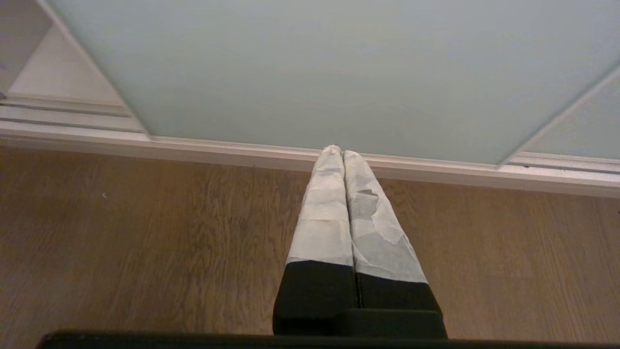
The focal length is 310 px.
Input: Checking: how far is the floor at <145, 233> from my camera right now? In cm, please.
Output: Approximately 69 cm.
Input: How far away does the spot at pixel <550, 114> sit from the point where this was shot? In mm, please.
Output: Approximately 539 mm.
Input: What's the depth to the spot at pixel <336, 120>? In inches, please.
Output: Approximately 23 in.
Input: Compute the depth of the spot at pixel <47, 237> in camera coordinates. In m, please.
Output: Approximately 0.68 m.
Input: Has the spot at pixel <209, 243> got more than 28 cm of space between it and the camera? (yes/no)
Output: Yes.
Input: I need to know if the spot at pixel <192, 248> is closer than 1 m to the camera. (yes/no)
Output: Yes.
